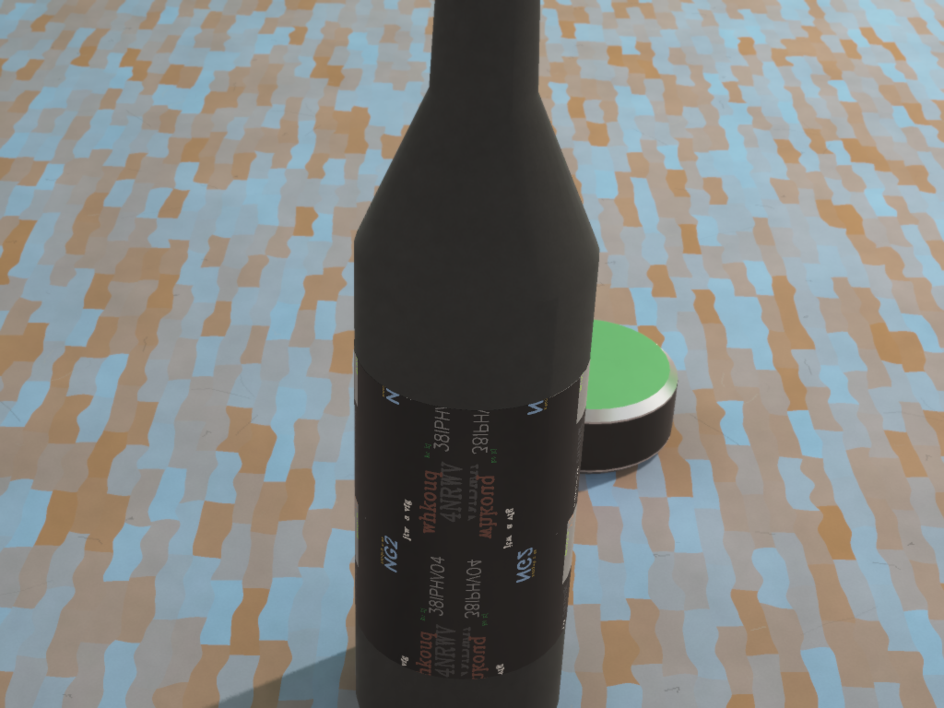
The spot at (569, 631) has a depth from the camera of 60.7 centimeters.
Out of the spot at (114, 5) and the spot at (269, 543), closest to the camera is the spot at (269, 543).
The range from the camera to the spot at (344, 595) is 62.0 centimeters.
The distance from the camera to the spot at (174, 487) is 67.6 centimeters.
